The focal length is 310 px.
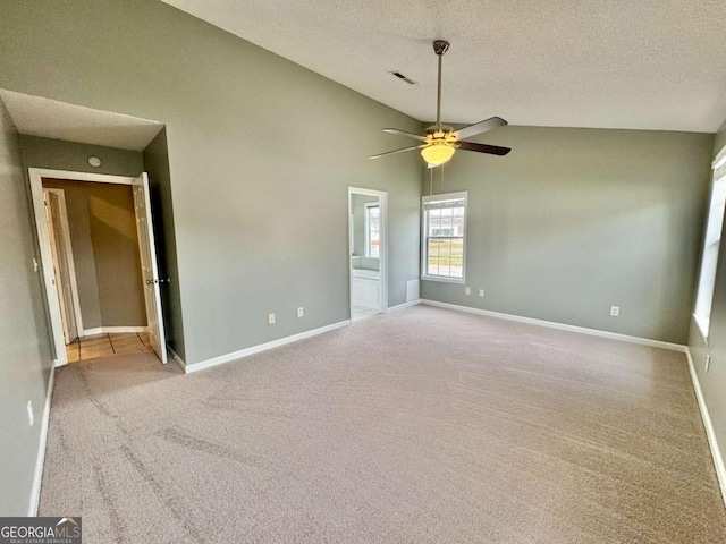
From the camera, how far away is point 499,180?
4.90 m

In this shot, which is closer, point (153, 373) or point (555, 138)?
point (153, 373)

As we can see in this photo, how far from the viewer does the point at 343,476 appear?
6.12 feet

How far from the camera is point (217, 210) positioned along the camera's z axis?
3.30 meters

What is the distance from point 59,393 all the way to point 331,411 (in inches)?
99.7

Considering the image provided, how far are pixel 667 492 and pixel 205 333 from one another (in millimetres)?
3763

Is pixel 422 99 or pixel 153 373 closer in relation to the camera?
pixel 153 373

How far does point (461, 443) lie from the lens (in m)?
2.15

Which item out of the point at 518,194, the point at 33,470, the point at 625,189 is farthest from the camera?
the point at 518,194

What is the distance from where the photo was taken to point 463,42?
8.04 feet

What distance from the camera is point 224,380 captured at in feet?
10.1

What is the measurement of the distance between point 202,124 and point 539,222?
14.8 ft

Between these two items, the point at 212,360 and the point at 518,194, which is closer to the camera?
the point at 212,360

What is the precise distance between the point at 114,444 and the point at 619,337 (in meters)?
5.47

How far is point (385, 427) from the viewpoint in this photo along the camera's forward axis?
2324 millimetres

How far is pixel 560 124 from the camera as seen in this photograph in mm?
4043

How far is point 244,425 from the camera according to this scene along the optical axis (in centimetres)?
236

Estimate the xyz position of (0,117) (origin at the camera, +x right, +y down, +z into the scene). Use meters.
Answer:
(-2.48, -1.06, 2.14)

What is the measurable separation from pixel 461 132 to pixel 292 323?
9.71ft

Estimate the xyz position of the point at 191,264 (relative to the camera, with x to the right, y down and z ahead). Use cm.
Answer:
(-174, -7, 317)

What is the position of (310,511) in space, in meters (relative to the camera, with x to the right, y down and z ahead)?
(-0.28, 1.25, 1.63)

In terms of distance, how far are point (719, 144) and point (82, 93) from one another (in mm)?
5774

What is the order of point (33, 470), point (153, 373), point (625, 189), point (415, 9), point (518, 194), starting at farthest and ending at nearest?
point (518, 194), point (625, 189), point (153, 373), point (415, 9), point (33, 470)
